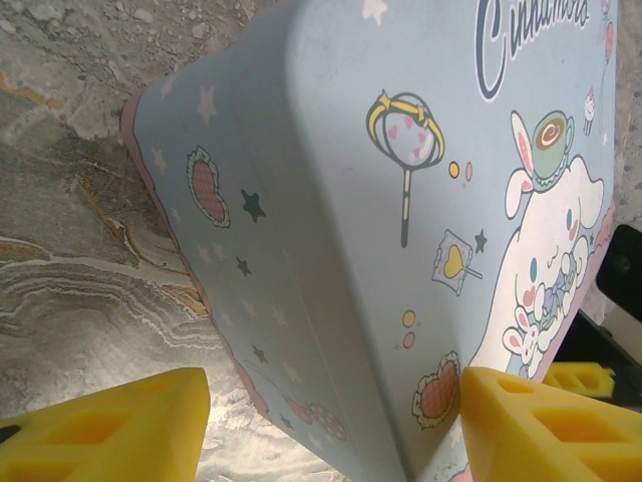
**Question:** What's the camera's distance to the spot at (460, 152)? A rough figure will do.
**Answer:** The spot at (460, 152) sits about 8 cm away.

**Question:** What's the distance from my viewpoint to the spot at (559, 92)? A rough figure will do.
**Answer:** Looks like 11 cm.

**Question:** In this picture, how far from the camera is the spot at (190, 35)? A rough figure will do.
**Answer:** It's roughly 11 cm from the lens.

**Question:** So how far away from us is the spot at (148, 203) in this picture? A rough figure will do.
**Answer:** It's 11 cm away.

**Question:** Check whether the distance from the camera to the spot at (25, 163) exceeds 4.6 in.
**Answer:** No.

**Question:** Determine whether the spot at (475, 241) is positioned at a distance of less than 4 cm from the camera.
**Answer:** No.

